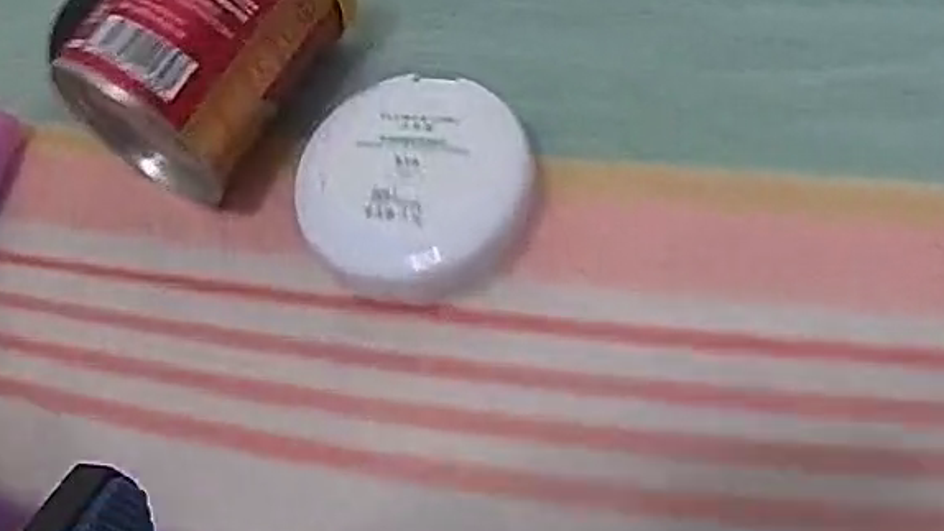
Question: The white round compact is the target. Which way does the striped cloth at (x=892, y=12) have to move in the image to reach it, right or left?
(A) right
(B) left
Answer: B

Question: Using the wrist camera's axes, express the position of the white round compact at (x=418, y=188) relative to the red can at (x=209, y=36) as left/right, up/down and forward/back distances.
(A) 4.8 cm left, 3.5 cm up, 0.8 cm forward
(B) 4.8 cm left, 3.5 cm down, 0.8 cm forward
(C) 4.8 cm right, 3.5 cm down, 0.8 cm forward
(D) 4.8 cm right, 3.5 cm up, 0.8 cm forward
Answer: C

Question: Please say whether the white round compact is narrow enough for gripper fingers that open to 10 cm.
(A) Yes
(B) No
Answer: A

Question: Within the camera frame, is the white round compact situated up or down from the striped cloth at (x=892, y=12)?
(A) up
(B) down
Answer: B

